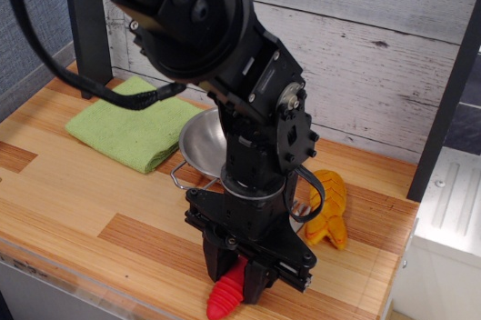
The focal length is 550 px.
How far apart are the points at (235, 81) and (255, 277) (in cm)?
16.3
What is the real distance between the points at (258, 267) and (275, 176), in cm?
6.8
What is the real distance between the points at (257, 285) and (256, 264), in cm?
1.8
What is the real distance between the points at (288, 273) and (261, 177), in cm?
7.9
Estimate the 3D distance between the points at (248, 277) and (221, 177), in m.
0.08
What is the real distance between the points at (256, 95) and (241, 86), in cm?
0.9
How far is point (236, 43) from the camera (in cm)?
21.8
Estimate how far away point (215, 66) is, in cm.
22.1
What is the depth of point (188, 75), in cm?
22.6
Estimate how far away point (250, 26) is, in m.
0.22
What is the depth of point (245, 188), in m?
0.33
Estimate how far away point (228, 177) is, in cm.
33.8
